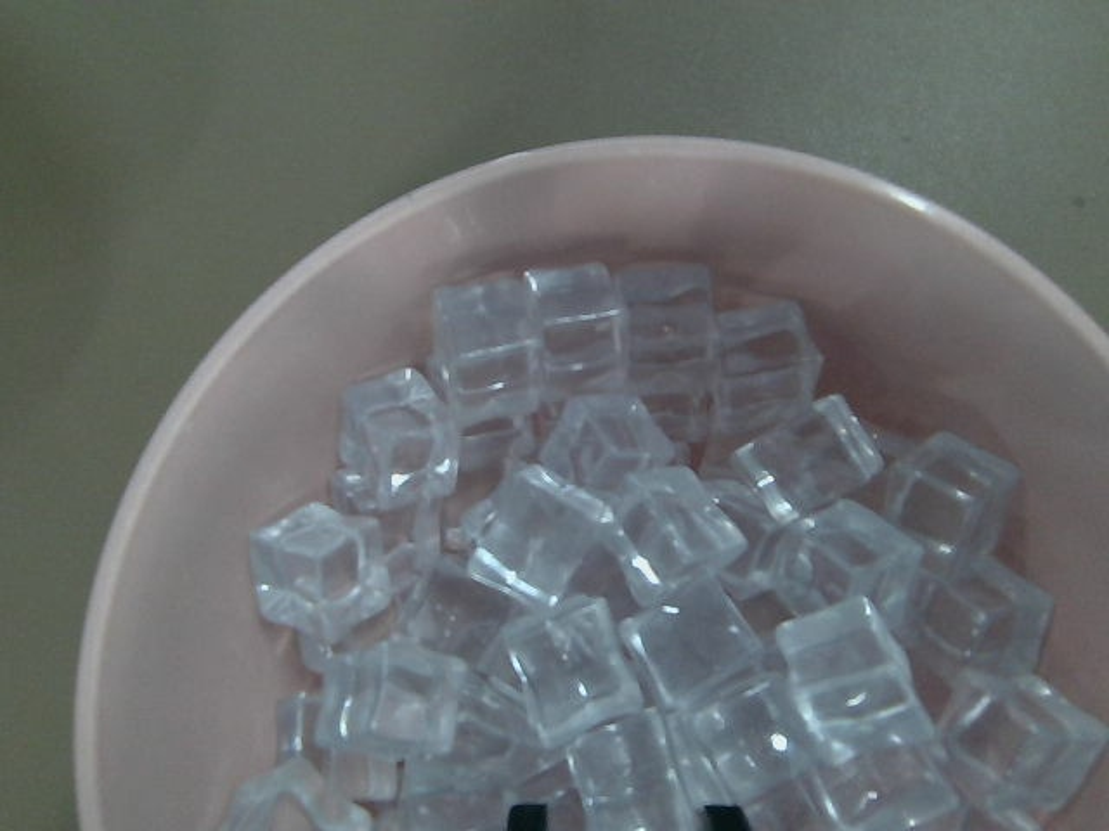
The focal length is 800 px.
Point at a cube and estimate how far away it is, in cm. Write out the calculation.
Pixel: (321, 579)
Opposite edges: (305, 506), (333, 641)
Size in pixels = √((333 − 305)² + (641 − 506)²) = 138 px
Physical size ≈ 3.1 cm
Distance = focal length × physical size / size in pixels = 800 × 3.1 / 138 = 18.0 cm
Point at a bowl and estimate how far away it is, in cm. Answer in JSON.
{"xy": [941, 333], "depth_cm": 16.0}
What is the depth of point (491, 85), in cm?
25.1
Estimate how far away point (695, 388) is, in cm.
18.3
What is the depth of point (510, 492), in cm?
17.3
